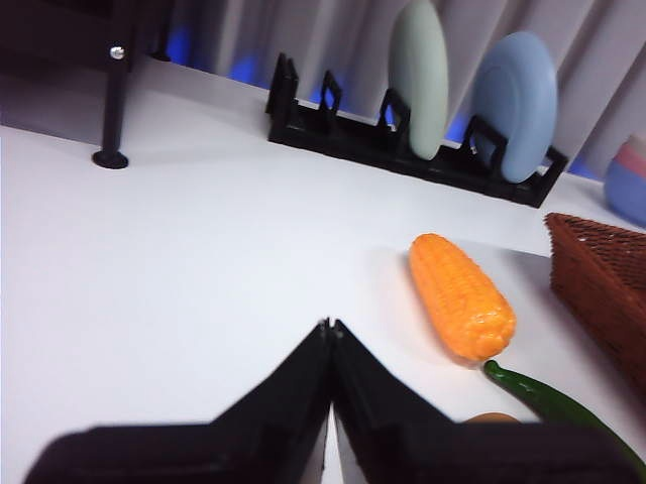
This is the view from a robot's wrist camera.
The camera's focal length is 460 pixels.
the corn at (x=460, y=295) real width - 5.3 cm
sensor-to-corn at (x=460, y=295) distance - 31.3 cm
